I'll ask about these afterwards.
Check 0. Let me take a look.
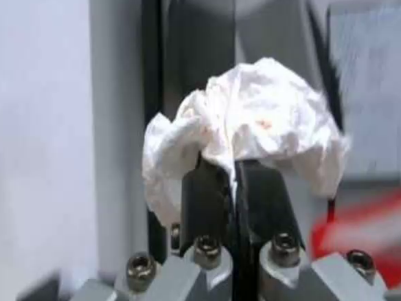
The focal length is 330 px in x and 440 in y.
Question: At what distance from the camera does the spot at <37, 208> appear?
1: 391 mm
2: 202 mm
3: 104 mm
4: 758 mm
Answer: 4

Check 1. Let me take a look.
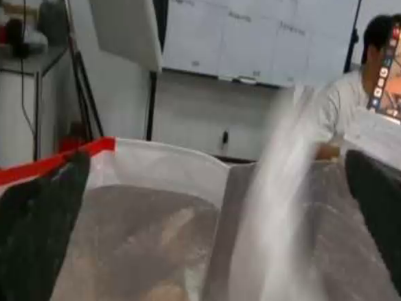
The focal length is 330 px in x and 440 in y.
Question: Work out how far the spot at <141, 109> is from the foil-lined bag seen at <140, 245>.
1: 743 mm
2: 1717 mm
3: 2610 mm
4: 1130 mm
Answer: 3

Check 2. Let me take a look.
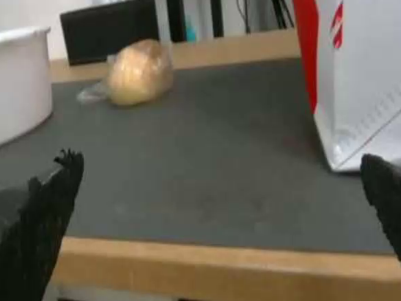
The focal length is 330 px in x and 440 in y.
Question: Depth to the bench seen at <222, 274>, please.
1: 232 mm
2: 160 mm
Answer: 1

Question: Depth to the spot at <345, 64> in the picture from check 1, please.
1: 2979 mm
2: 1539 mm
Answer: 1

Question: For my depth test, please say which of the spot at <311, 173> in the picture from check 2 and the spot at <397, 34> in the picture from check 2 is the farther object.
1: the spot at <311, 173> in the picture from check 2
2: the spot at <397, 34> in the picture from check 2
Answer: 1

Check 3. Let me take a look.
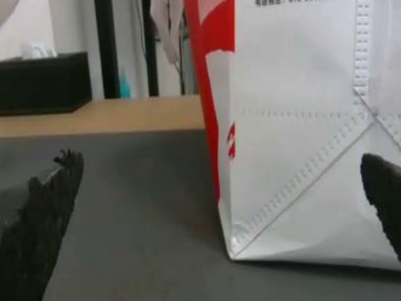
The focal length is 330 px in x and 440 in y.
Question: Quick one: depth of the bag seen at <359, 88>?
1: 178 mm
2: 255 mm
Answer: 2

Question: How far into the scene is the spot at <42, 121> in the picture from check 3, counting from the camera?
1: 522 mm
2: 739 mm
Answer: 2

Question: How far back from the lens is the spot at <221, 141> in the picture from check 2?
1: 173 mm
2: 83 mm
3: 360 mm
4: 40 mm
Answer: 3

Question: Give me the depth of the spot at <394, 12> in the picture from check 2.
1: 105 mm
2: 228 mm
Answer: 2

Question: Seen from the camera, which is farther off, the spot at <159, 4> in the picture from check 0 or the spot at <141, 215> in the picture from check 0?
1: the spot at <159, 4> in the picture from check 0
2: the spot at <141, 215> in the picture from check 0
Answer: 2

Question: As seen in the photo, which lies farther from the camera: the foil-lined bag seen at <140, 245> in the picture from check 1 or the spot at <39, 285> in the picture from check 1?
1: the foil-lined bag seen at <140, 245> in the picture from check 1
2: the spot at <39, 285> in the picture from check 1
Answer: 1

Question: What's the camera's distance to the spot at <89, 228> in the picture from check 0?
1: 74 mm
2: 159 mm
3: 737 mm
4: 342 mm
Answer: 3

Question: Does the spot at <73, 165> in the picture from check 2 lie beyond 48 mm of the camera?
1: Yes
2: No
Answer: 1

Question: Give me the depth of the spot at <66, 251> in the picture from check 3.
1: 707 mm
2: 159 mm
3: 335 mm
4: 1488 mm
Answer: 3

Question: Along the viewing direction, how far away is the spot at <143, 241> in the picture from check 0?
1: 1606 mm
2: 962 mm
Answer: 2

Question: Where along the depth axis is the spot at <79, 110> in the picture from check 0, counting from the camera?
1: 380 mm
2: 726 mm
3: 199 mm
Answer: 2

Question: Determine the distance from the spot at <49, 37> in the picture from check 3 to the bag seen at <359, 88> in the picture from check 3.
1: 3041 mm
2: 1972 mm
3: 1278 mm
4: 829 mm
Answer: 4

